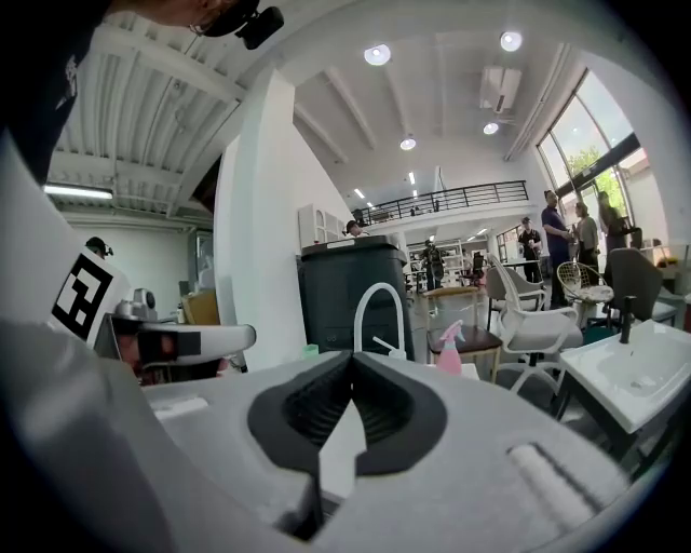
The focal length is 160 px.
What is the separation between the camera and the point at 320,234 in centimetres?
222.4

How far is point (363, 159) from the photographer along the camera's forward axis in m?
5.40

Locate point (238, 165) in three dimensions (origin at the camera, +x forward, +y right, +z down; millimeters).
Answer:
(659, -569, -561)

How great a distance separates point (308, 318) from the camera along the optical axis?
86.3cm

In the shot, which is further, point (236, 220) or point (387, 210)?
point (387, 210)

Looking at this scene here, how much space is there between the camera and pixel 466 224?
4.84 meters

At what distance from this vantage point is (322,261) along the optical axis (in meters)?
0.83

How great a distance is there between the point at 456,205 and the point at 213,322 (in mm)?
6919

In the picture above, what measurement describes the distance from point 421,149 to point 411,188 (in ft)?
4.88

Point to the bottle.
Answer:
[451,350]

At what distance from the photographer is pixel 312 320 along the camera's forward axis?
854mm

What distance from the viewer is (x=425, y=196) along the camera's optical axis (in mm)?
5369

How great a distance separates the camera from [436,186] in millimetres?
5280

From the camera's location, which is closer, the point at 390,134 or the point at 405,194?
the point at 390,134

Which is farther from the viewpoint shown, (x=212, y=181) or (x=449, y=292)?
(x=212, y=181)

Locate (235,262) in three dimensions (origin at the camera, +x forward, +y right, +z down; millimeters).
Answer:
(656, -508, -50)

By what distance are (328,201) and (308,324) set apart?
2682mm

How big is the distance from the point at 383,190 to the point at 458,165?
116.63 inches

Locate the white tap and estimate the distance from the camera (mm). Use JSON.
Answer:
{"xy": [401, 323], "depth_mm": 482}
